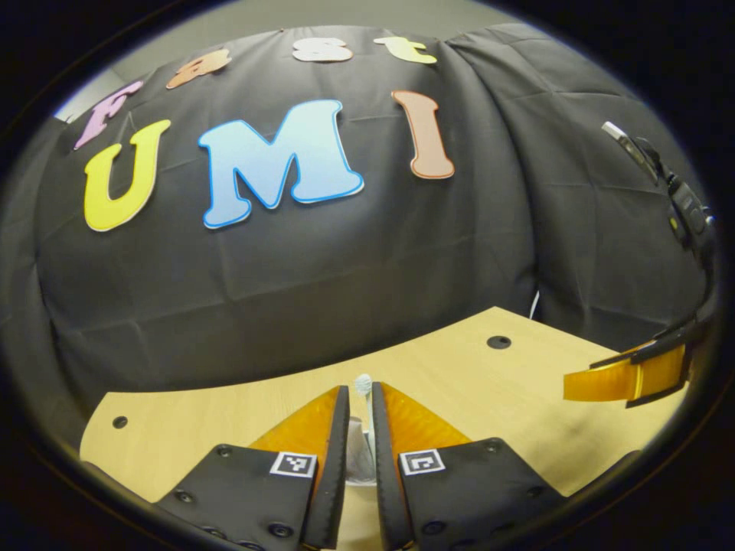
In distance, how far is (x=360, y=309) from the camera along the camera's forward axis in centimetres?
61.3

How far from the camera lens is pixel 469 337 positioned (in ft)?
1.722

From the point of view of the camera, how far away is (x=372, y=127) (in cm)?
58.5

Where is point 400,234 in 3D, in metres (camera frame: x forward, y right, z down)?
(0.631, 0.087, -0.123)

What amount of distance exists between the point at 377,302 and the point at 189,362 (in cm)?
54.9

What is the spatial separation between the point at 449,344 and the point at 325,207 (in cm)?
47.7

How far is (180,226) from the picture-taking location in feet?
1.520

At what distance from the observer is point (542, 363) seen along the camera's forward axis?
1.146ft

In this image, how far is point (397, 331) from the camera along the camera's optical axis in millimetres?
649

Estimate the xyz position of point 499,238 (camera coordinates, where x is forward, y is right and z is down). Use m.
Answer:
(0.712, 0.439, -0.140)

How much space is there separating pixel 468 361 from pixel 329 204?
51.5cm

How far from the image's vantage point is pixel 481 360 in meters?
0.421

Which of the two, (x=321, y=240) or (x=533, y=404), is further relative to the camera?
(x=321, y=240)

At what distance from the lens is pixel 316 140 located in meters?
0.550

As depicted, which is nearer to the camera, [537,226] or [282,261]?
[282,261]

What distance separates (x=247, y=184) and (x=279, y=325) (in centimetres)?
41.3

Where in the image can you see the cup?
(359,459)

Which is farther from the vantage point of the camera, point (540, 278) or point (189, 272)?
point (540, 278)
